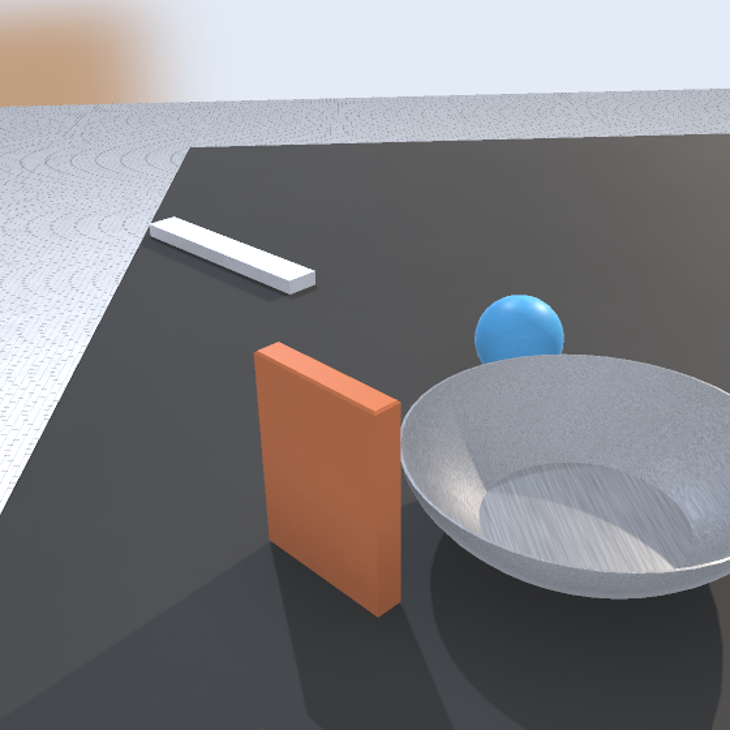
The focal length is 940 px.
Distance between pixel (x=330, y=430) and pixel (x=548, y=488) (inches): 4.3 inches
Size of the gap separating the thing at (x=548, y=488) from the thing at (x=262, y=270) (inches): 7.1 inches
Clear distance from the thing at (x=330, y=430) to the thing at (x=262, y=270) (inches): 8.2 inches
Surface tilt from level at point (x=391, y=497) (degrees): 90 degrees
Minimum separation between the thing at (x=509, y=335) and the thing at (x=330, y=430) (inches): 5.0 inches
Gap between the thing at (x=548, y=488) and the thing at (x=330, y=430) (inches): 0.4 inches
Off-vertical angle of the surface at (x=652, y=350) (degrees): 90 degrees
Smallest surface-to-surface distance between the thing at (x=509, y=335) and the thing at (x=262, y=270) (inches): 5.1 inches
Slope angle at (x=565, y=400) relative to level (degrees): 49 degrees
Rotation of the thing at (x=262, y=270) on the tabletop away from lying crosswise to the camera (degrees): 45 degrees
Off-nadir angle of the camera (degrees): 62 degrees
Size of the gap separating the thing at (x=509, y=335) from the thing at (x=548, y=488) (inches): 1.2 inches
